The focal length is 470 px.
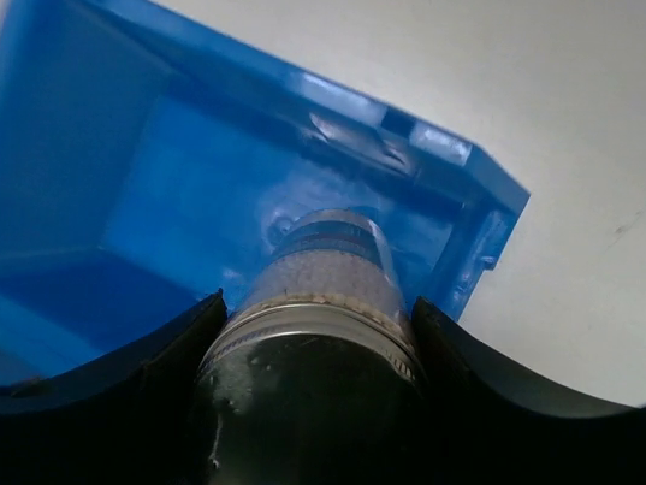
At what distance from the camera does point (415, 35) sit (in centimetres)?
28.1

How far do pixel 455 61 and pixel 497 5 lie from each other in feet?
0.13

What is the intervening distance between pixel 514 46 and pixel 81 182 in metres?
0.26

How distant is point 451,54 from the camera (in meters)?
0.28

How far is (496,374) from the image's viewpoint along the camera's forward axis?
0.273 ft

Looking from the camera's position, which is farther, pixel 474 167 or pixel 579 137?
pixel 579 137

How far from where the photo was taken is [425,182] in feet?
0.89

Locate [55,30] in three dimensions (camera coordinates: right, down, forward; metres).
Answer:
(-0.118, -0.094, 0.212)

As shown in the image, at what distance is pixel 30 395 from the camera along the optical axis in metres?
0.07

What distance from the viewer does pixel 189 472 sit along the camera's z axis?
93 mm

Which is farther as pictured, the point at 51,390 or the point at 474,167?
the point at 474,167

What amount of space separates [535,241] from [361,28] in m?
0.17

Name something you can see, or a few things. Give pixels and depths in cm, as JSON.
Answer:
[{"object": "silver-capped bottle", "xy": [327, 355], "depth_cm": 8.7}]

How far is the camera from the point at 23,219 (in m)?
0.24

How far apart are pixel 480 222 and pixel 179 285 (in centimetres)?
19.2

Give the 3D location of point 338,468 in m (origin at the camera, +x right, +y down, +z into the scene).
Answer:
(0.003, 0.042, 0.087)

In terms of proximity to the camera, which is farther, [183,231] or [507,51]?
[183,231]

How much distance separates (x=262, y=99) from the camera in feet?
0.80
